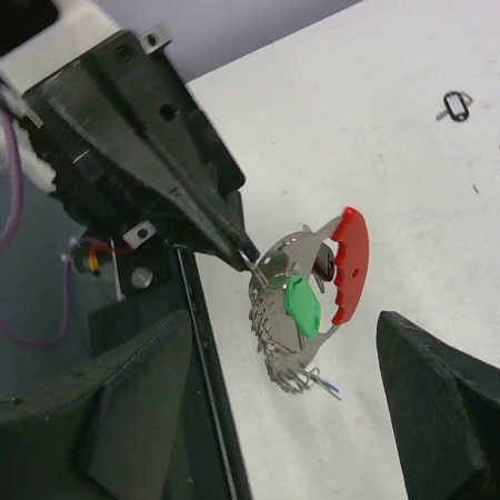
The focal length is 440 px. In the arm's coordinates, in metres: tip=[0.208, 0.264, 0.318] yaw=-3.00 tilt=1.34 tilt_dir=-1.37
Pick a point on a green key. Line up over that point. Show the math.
Green key: at (301, 302)
Going straight down, the gripper lands at: (375, 427)
Gap right in the image ≈ -0.005 m
Gap up in the image ≈ 0.026 m
Image right, in the arm's axes = (cos(yaw), sin(yaw)) = (cos(-3.00), sin(-3.00)) = (-0.990, -0.141)
Image up, in the arm's axes = (-sin(yaw), cos(yaw)) = (0.141, -0.990)
Move = gap right × image right + gap up × image up = -0.005 × (-0.990, -0.141) + 0.026 × (0.141, -0.990) = (0.009, -0.025) m
Goal = tip + move = (0.208, 0.264) + (0.009, -0.025) = (0.217, 0.239) m
Length of the move = √(0.009² + (-0.025)²) = 0.027 m
Lined up before moving (within 0.02 m)? 0.027 ≥ 0.02, so no
